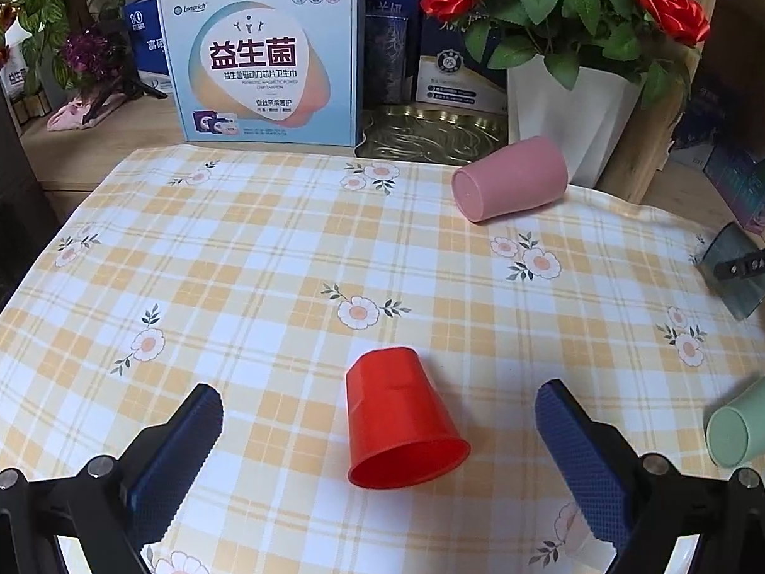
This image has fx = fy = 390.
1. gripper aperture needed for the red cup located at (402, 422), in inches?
2.1 in
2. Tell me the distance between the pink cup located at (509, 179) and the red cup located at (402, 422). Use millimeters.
254 mm
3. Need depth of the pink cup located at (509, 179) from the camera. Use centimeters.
34.0 cm
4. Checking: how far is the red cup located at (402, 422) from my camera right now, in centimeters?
17.5 cm
